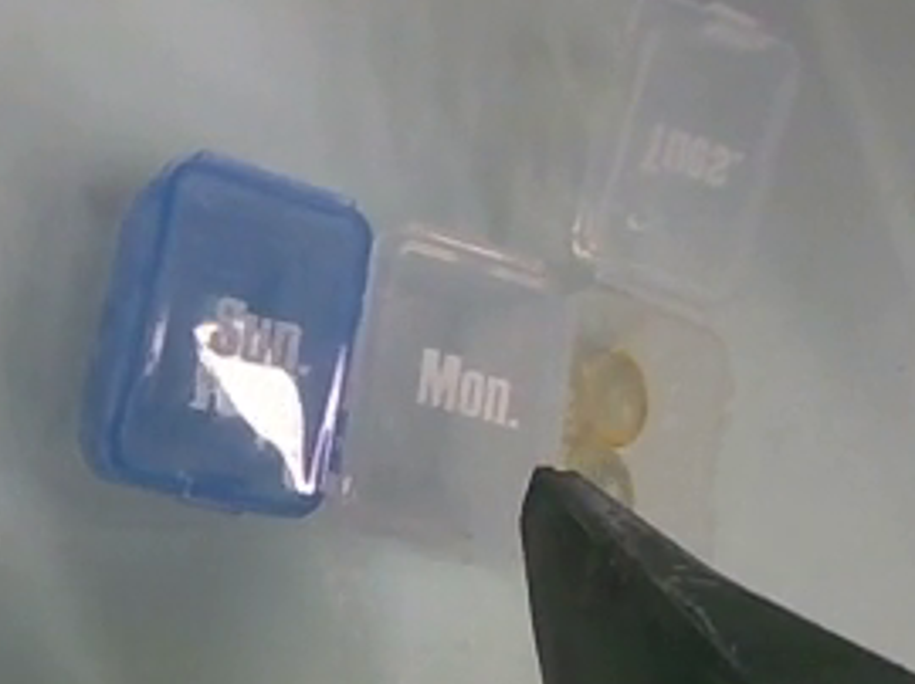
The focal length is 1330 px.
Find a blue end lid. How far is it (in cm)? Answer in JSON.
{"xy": [215, 394], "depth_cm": 14.8}
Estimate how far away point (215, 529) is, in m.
0.168
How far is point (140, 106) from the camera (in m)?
0.172
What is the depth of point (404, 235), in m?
0.170
